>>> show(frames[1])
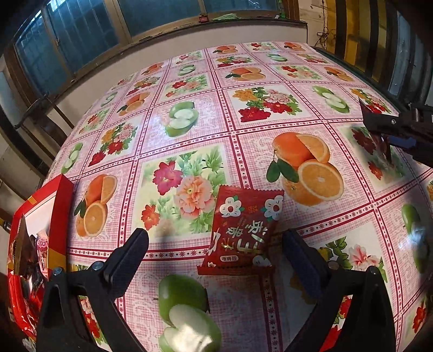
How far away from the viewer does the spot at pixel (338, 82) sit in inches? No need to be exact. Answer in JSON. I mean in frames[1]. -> {"value_in": 9}
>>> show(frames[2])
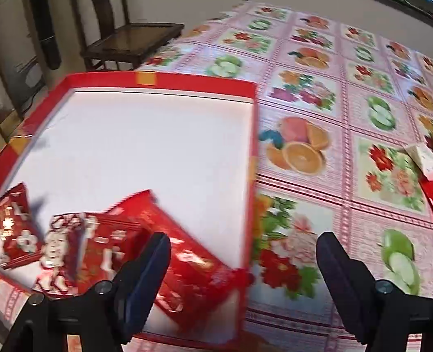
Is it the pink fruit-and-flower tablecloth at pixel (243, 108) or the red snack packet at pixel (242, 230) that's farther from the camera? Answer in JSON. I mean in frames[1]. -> {"value": "pink fruit-and-flower tablecloth"}
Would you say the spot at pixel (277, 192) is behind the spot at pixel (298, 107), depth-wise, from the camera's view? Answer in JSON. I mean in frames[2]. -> {"value": false}
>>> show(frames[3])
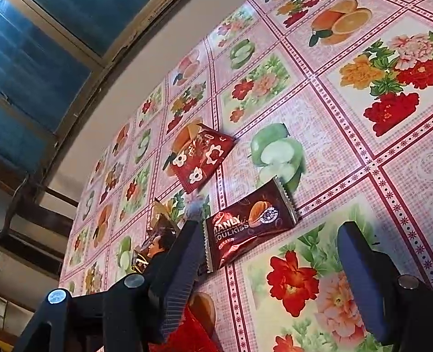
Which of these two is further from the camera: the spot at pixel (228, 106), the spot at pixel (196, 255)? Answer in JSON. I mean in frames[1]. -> {"value": "spot at pixel (228, 106)"}
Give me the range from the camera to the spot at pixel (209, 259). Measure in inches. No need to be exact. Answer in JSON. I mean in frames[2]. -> {"value_in": 6}
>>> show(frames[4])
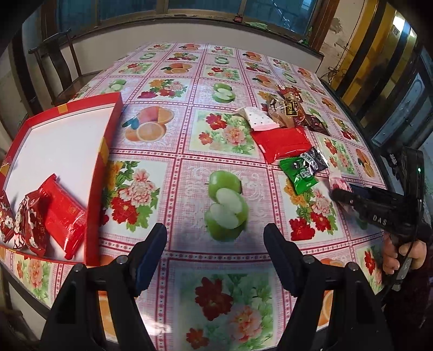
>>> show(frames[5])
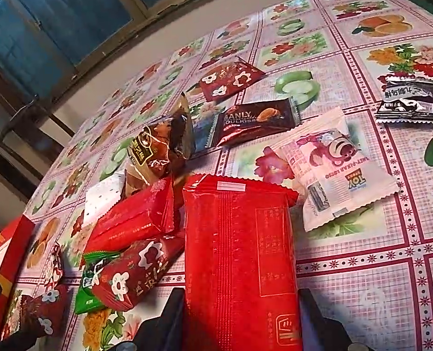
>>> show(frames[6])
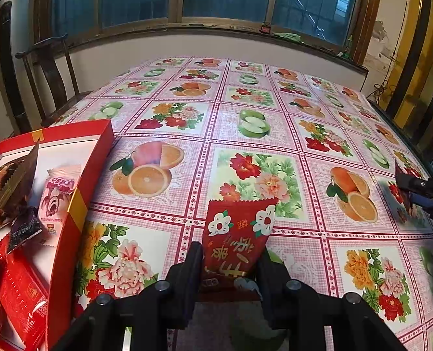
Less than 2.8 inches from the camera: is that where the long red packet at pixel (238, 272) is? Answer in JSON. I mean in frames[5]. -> {"value": false}
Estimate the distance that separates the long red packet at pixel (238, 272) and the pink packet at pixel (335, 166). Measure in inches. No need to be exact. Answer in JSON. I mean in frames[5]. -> {"value_in": 3}
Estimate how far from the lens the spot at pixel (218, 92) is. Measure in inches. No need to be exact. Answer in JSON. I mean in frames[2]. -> {"value_in": 11}
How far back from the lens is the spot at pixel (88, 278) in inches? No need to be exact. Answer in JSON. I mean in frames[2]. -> {"value_in": 5}
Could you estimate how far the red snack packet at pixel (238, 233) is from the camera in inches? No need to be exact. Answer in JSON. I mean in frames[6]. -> {"value_in": 3}
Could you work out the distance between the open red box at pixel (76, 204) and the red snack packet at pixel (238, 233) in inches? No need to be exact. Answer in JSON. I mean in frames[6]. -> {"value_in": 5}
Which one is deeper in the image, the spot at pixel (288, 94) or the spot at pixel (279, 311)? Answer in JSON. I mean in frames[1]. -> {"value": "spot at pixel (288, 94)"}
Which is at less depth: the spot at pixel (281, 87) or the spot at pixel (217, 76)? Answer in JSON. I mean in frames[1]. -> {"value": "spot at pixel (281, 87)"}
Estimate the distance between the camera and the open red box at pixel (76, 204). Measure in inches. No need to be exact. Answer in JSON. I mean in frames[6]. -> {"value_in": 5}
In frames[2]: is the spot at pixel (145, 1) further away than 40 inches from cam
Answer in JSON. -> {"value": true}
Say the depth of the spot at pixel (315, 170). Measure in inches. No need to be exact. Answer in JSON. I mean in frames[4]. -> {"value_in": 9}
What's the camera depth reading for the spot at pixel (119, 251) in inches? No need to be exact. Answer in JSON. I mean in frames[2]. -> {"value_in": 6}
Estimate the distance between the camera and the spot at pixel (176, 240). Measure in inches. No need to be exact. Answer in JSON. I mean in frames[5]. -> {"value_in": 7}
